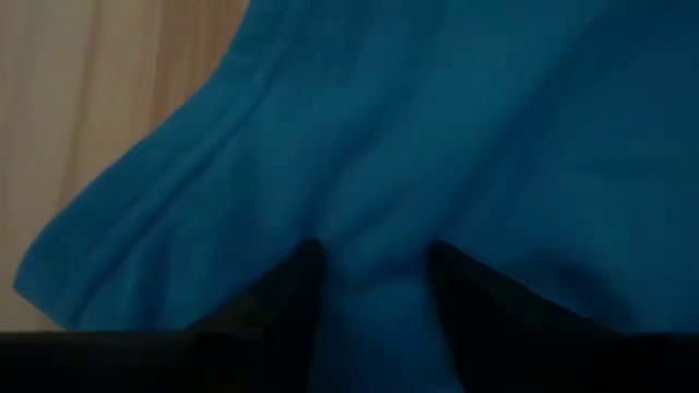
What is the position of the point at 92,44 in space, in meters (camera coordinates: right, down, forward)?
(-0.078, -0.047, 0.104)

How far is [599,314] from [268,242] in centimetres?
9.7

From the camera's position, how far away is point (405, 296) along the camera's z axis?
0.10 metres

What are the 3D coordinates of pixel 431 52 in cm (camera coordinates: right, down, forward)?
(2.4, -4.5, 10.8)

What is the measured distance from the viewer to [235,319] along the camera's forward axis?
2.40 inches

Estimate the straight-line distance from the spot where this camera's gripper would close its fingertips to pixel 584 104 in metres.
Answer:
0.08

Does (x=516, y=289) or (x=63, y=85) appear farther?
(x=63, y=85)

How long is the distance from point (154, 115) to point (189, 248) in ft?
0.13

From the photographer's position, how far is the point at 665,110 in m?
0.11

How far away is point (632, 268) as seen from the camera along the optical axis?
3.91 inches

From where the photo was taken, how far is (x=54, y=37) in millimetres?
104

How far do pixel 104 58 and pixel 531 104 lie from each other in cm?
13.0

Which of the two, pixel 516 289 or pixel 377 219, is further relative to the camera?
pixel 377 219

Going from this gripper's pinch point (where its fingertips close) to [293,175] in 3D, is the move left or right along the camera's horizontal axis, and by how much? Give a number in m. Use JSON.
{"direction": "left", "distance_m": 0.027}

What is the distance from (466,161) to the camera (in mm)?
103

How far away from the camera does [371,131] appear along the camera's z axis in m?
0.10

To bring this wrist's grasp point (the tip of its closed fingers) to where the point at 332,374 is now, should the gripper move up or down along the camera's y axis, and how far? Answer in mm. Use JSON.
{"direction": "down", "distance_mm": 29}

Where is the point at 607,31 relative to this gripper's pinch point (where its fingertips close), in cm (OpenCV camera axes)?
(7.2, -7.3, 0.2)

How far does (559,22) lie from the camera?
0.11 m

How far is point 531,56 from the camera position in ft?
0.35

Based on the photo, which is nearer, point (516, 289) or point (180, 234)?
point (516, 289)

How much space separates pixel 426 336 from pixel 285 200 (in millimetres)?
55

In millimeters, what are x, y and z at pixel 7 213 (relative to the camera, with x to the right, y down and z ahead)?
(-96, 4, 98)

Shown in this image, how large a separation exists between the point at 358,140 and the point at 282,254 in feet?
0.13

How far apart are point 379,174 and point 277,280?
0.04m
